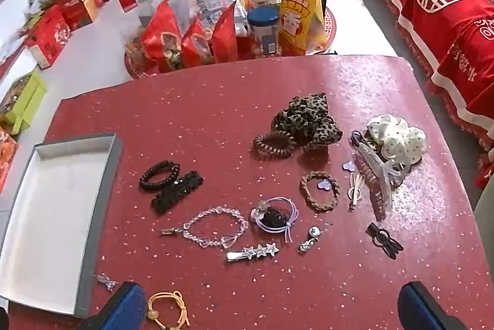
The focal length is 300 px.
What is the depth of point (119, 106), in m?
0.508
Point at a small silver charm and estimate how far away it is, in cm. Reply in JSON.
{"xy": [263, 250], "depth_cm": 36.2}
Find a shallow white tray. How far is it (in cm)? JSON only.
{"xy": [58, 215], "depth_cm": 40.4}
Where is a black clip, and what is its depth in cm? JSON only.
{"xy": [182, 186], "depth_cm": 41.2}
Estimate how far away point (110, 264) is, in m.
0.368
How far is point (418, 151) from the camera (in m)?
0.383
